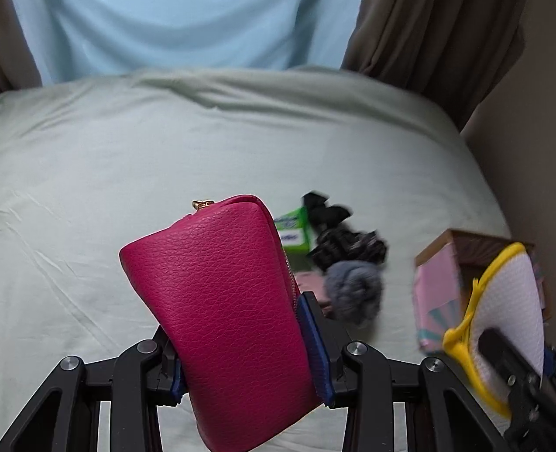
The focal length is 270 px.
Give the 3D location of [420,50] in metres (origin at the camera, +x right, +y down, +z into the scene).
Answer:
(0.447, -0.534, 0.602)

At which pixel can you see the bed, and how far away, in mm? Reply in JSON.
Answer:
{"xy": [78, 181], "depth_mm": 421}

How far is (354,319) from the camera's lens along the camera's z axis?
34.6cm

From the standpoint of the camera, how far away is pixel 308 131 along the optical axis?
59.0 cm

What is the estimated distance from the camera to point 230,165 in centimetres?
50.2

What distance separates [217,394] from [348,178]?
51.5 cm

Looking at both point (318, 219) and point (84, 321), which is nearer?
point (84, 321)

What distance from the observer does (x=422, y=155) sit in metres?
0.64

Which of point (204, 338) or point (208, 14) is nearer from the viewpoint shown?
point (204, 338)

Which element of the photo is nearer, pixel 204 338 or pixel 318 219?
pixel 204 338

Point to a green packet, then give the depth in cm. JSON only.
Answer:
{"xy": [292, 233], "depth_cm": 40.2}

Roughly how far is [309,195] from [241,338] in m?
0.39

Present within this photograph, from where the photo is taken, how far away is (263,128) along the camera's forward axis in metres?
0.57

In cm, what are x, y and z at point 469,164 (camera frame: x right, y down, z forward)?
(62.1, -20.3, 68.7)

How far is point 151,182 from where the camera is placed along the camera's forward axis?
1.470 ft

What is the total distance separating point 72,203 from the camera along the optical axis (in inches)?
15.45

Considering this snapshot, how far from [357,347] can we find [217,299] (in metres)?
0.05

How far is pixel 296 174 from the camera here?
0.52m

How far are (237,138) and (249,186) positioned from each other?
5.35 inches

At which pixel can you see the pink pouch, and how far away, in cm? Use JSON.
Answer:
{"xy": [227, 325], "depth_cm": 8.5}
